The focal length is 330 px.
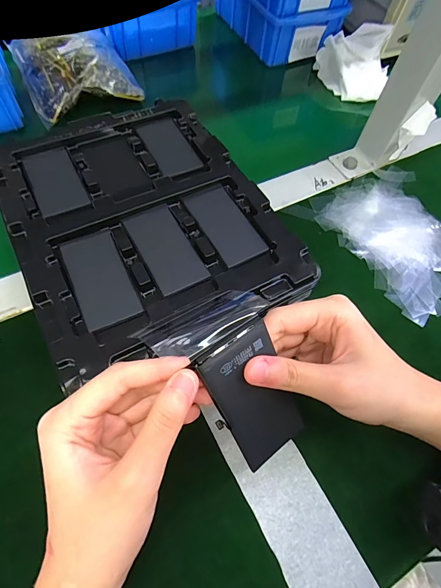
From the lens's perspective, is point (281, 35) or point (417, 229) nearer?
point (417, 229)

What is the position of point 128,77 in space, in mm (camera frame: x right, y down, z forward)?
(-120, -281, 434)

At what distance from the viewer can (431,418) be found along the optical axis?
0.19 metres

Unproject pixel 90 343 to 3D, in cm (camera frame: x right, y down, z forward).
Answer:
(-9.5, 3.6, 24.3)

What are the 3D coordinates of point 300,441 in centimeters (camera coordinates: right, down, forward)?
(6.2, 11.3, 25.5)

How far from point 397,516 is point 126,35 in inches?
24.58

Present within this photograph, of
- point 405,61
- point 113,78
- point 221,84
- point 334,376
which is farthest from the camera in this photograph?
point 221,84

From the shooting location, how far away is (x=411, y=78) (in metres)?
0.33

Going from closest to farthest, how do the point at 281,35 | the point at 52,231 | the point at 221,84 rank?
the point at 52,231 → the point at 281,35 → the point at 221,84

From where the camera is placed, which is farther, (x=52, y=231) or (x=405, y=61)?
(x=405, y=61)

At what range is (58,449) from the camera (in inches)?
6.14

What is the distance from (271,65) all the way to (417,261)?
0.38 metres

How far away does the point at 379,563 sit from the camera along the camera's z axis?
221mm

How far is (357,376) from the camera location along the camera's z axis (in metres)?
0.18

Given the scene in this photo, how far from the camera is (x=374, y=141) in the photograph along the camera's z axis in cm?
38.9

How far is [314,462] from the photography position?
249 millimetres

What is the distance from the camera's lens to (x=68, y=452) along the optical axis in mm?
156

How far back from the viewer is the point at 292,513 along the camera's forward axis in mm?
232

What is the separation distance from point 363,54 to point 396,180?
0.749ft

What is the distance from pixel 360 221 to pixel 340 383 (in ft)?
0.79

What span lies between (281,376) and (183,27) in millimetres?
552

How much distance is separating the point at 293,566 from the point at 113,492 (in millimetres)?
151

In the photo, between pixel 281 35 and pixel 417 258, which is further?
pixel 281 35
